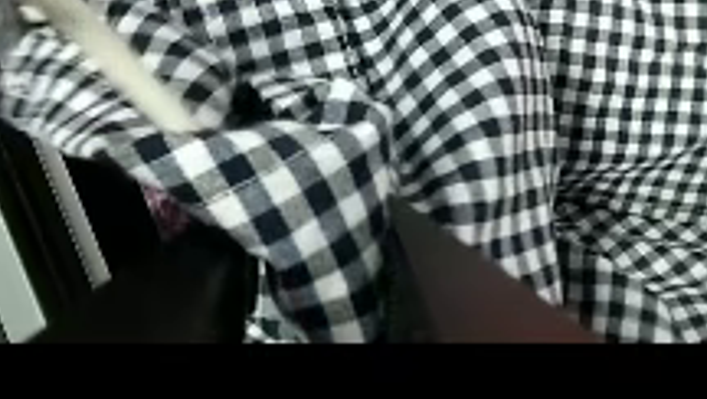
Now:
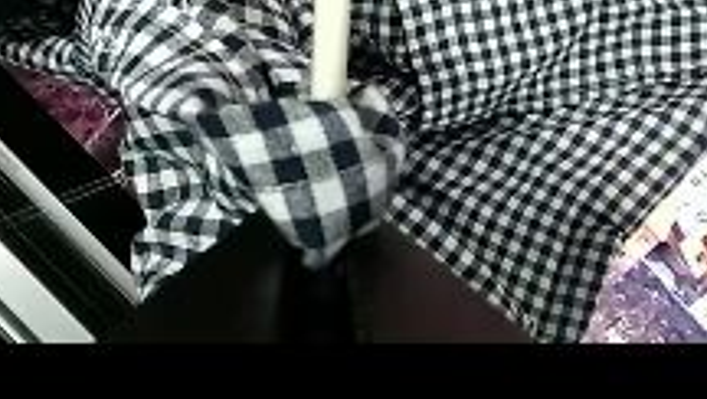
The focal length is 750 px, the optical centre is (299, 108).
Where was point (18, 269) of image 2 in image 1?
out of view
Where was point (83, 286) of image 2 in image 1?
[26, 190]
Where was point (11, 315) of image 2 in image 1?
out of view
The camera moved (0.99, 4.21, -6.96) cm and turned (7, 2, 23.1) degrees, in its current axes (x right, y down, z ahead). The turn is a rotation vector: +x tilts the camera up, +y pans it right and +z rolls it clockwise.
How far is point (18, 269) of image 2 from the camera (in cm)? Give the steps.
Same point in image 1: out of view, so can't triangulate
Depth by eye ~ 46.7 cm
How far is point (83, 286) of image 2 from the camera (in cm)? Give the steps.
Same point in image 1: (26, 190)
Lens distortion: small
With the camera's turn undone = (26, 190) rotated by (-7, -2, -23.1) degrees = (63, 395)
Parallax in y = 395 - 286 = 109 px
Pixels from centre = 395 - 108 = 287 px
Depth = (focal length * move down - pixels from centre * move ahead) / parallax = (750 * 4.21 - 287 * (-6.96)) / 109 = (3157.5 - (-1997.52)) / 109 = 5155.02 / 109 = 47.3 cm
